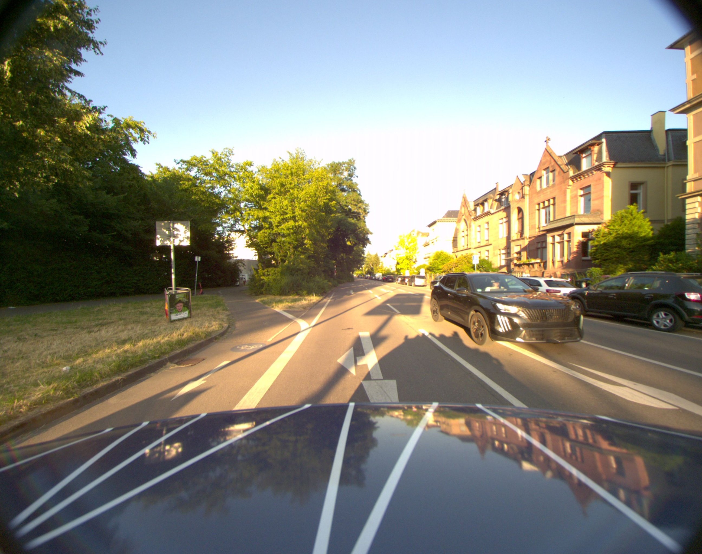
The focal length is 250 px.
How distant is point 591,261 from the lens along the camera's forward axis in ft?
65.7

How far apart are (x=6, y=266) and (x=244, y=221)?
36.8 ft

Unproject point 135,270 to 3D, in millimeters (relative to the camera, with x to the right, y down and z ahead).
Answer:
(-15714, -678, 17894)

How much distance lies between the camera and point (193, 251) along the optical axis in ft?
80.9

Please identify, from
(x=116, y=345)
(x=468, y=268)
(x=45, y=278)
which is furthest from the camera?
(x=468, y=268)

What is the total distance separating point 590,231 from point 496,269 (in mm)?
11814

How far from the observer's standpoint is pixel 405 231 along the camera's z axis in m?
72.3

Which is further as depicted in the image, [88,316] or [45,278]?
[45,278]

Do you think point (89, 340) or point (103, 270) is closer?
point (89, 340)

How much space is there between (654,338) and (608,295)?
2.02 m

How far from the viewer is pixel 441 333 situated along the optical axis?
688cm

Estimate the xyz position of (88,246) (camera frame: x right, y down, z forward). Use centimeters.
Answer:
(-1625, -203, 1521)

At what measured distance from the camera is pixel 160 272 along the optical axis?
20238 mm

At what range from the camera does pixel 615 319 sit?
25.6 feet

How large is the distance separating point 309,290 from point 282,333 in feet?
32.4

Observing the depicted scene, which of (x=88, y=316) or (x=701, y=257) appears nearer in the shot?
(x=88, y=316)

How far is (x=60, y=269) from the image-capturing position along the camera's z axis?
1371 cm

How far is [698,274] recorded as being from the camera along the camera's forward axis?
12981 millimetres

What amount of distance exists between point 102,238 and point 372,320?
16.3 metres

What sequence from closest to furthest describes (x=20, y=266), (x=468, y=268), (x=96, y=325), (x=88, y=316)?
(x=96, y=325), (x=88, y=316), (x=20, y=266), (x=468, y=268)

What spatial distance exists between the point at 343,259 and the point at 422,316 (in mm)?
49685

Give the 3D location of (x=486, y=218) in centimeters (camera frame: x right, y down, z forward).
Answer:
(1990, -906, 3666)

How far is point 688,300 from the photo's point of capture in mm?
6093
